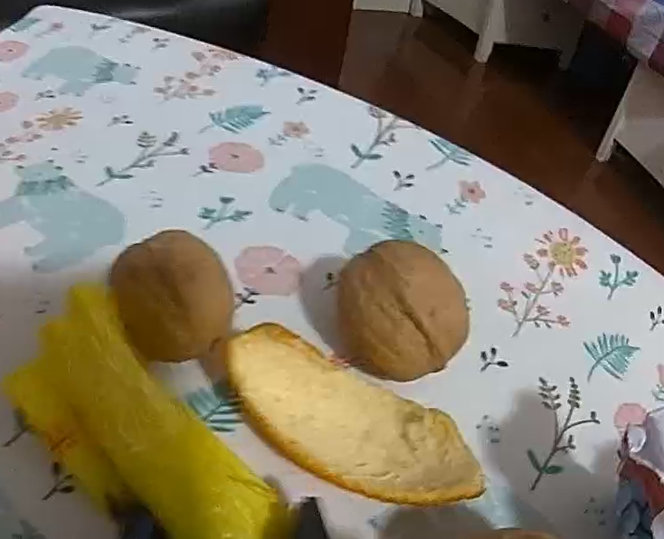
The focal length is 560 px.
lens-to-pixel (x=149, y=146) distance: 22 cm
farther object (the bear-print tablecloth at (x=58, y=214) | the yellow wrapper at (x=148, y=449)): The bear-print tablecloth
the orange peel at (x=338, y=422) distance from viewpoint: 14 cm
